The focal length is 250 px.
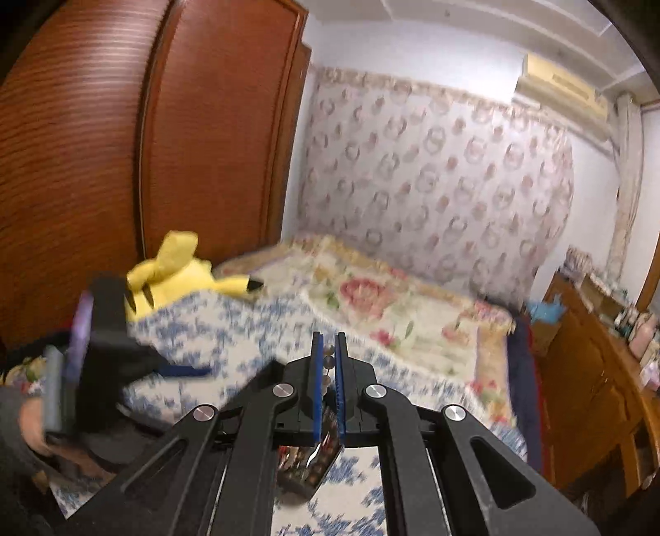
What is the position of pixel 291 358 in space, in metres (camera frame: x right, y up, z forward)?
(-0.059, -0.126, 0.385)

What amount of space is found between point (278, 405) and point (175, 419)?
0.28 m

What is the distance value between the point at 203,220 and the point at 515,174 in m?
2.04

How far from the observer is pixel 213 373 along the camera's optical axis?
1.074ft

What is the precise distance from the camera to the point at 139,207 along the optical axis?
0.68 m

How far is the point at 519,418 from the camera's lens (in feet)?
1.87

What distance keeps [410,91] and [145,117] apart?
1844 mm

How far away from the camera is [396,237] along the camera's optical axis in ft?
6.66

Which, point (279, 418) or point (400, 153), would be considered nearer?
point (279, 418)

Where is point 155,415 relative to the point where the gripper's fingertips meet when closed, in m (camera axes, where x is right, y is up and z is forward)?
(-0.225, -0.141, 0.107)

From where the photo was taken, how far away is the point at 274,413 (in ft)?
0.22

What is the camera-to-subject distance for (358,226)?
2.15m

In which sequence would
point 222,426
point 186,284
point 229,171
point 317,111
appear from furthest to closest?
1. point 317,111
2. point 229,171
3. point 186,284
4. point 222,426

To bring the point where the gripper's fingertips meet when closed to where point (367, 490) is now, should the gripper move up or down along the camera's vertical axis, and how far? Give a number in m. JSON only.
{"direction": "down", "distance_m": 0.205}

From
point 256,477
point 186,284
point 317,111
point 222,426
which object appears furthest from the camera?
point 317,111

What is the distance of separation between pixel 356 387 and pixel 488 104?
216.1 cm

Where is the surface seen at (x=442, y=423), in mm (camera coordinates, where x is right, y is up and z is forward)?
(34, -44, 62)

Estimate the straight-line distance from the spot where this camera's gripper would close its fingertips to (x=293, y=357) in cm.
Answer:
28.1

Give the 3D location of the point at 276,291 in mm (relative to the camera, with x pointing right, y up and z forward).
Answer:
(-206, -51, 987)

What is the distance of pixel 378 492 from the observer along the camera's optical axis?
210 millimetres

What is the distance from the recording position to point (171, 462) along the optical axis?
0.148 ft

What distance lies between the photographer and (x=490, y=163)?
4.832 ft

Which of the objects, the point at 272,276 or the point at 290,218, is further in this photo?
the point at 290,218

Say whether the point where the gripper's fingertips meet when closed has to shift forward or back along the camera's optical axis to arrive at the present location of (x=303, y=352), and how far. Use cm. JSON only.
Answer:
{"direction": "forward", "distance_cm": 27.3}

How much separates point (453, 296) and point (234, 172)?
126.6cm

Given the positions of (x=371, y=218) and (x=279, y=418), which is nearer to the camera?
(x=279, y=418)

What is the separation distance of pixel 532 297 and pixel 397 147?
1.66 m
